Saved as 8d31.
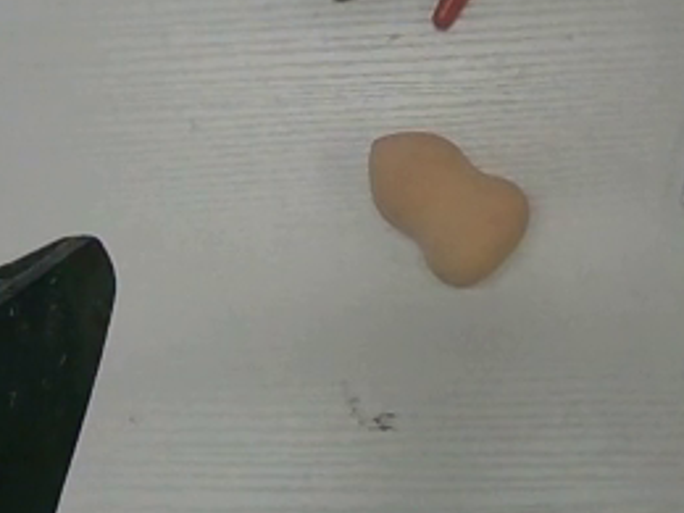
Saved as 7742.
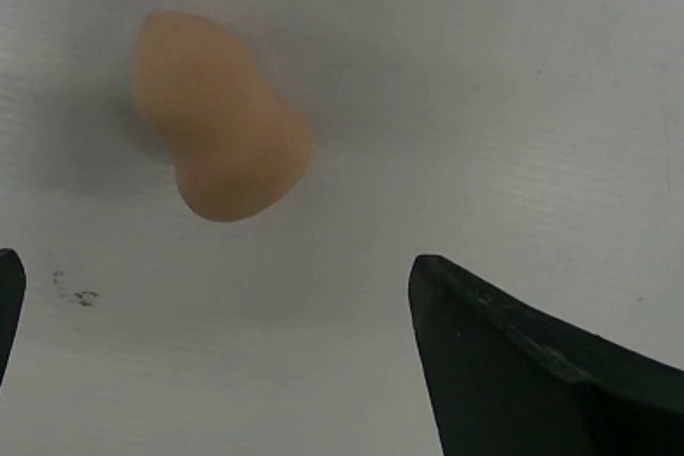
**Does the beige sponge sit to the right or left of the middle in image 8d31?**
right

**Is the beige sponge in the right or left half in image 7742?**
left

